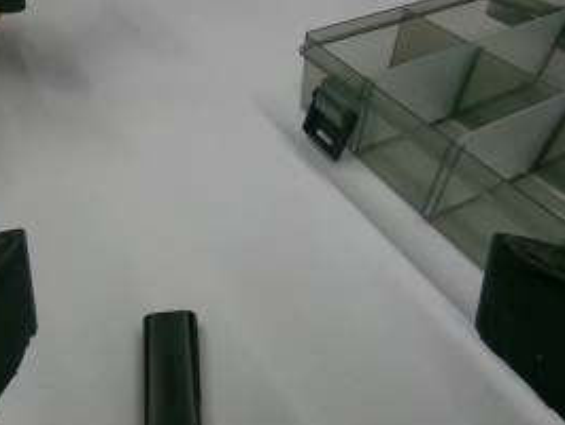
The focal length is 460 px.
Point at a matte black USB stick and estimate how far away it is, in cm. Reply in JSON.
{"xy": [181, 402], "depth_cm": 13.8}
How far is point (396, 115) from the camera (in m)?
0.183
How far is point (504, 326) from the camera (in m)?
0.081
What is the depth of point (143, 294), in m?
0.174
